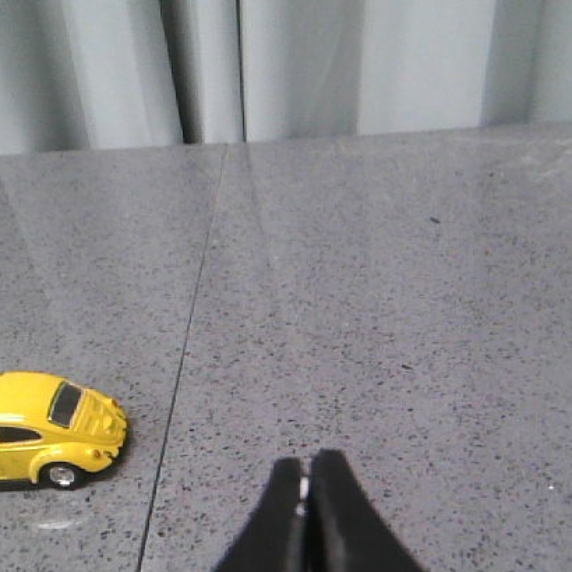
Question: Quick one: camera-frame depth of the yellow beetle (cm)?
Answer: 29.8

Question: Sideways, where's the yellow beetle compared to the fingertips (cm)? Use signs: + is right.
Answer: -12.1

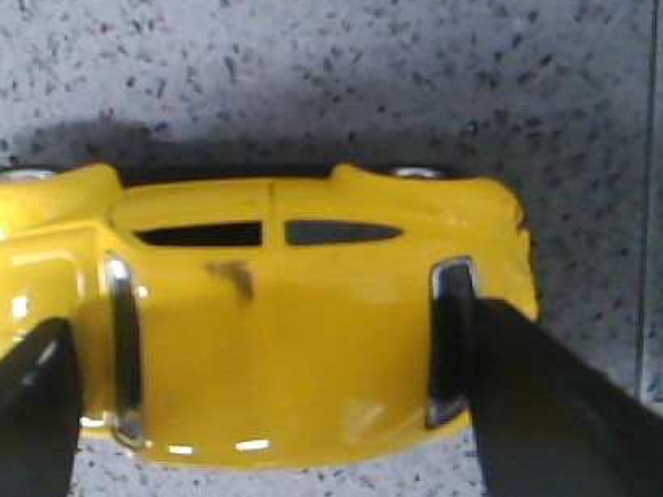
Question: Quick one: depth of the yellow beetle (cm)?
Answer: 11.6

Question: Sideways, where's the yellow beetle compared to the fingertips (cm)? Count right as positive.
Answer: -0.5

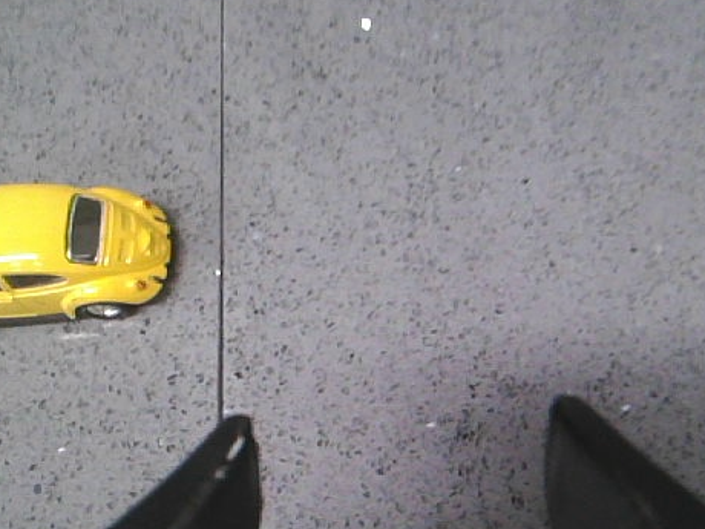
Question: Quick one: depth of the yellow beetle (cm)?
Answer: 25.7

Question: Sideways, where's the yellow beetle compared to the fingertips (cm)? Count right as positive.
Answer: -12.8

